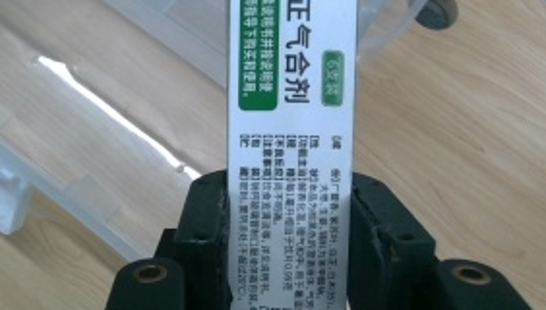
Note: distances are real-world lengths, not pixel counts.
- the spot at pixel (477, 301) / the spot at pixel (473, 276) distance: 0.9 cm
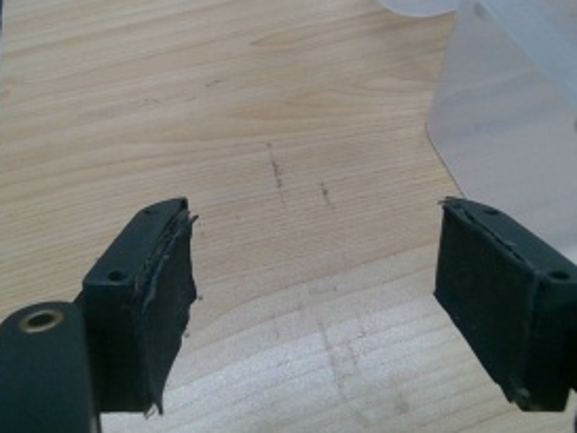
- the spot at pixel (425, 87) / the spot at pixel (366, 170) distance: 6.8 cm
